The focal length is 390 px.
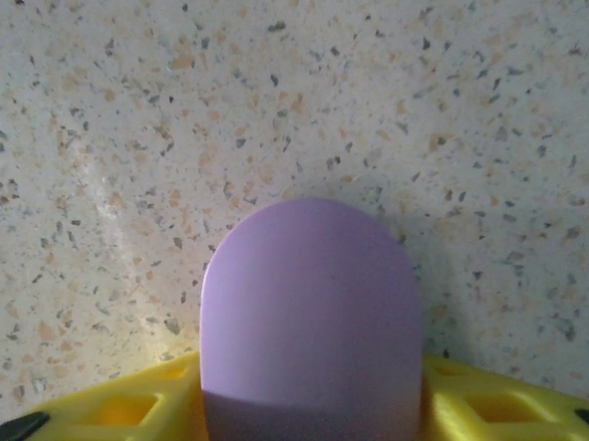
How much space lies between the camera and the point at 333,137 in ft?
0.306

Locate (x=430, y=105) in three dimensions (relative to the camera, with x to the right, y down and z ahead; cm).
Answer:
(3.2, -2.7, 9.2)

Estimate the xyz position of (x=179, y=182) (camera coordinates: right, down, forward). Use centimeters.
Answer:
(-2.8, -0.9, 9.6)

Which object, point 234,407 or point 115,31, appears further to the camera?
point 115,31

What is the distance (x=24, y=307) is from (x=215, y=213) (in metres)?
0.055

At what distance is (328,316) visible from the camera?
0.073 meters

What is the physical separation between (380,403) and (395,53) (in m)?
0.077

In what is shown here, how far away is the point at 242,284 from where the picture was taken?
0.251 feet

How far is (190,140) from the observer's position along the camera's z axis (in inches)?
3.77

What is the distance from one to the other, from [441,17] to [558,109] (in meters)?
0.035

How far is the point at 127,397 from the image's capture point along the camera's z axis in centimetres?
7.0

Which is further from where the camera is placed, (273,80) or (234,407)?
(273,80)

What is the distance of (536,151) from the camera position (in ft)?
0.295

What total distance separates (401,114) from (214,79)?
0.150 ft

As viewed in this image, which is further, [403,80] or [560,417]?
[403,80]

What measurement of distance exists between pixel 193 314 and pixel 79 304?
0.029m

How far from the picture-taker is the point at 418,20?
9.2 cm

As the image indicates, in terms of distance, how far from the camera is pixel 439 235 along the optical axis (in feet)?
0.301

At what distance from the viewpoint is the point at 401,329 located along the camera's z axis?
7.4 centimetres

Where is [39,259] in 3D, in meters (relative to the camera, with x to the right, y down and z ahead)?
(-0.064, 0.010, 0.099)

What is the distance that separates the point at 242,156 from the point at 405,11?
5.2 cm
